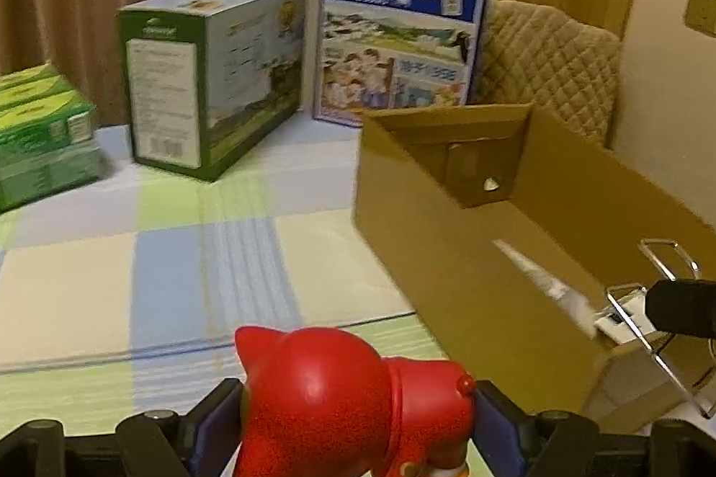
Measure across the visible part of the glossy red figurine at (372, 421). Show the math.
Actual size ~ 6.0 cm
Opposite edges: (242, 403), (470, 436)
Size in the image = sqrt((470 - 242)**2 + (436 - 403)**2) = 230 px
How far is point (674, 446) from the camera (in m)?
0.08
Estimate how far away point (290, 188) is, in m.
0.62
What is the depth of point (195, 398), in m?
0.37
